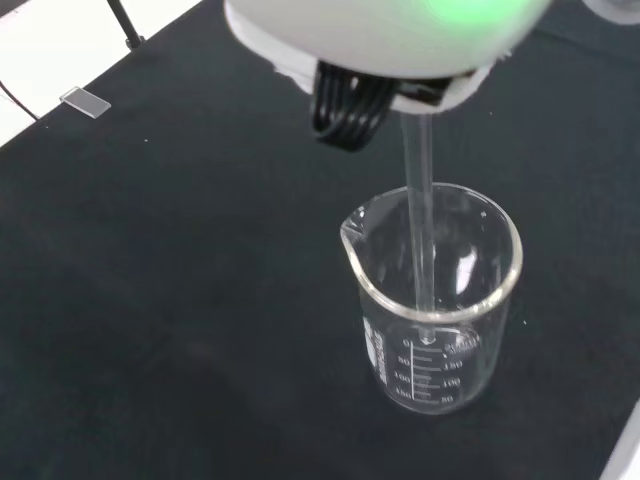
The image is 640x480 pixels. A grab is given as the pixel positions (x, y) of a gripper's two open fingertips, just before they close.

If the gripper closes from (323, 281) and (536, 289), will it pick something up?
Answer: Yes

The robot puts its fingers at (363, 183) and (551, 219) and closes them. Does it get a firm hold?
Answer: No

